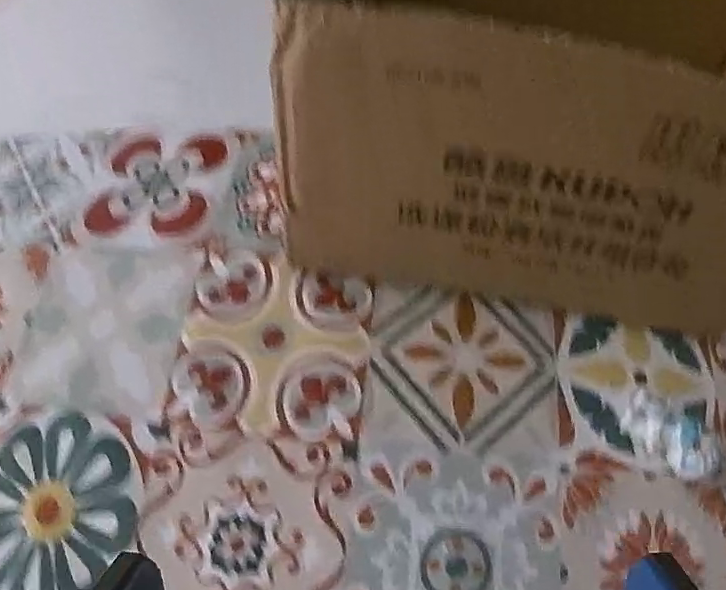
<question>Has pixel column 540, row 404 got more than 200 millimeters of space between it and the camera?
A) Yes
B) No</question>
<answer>A)</answer>
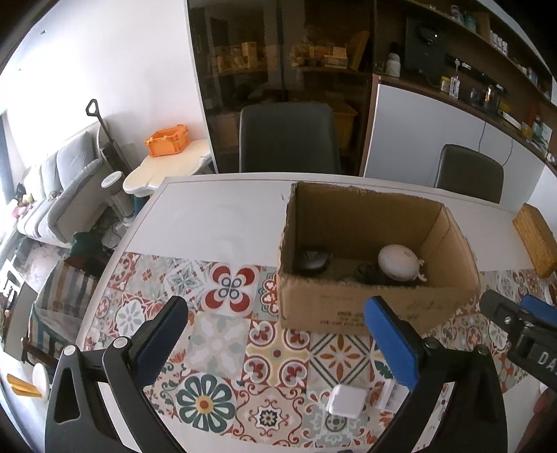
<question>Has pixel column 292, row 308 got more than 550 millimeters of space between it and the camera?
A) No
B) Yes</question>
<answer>A)</answer>
